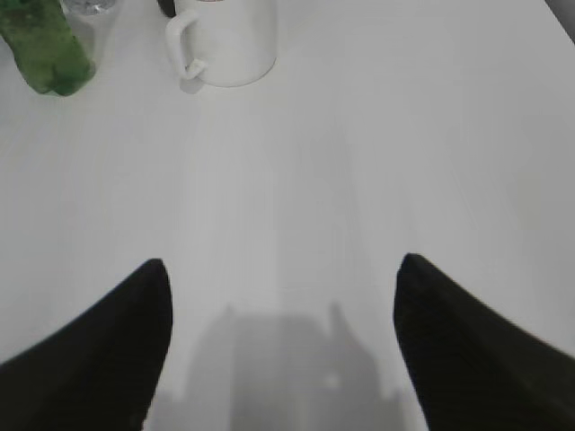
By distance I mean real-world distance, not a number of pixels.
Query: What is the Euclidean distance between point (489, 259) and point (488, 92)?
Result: The distance is about 16.2 cm.
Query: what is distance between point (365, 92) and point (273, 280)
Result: 19.2 cm or so.
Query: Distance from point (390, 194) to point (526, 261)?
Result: The distance is about 9.8 cm.
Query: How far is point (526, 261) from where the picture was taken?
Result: About 29.0 cm from the camera.
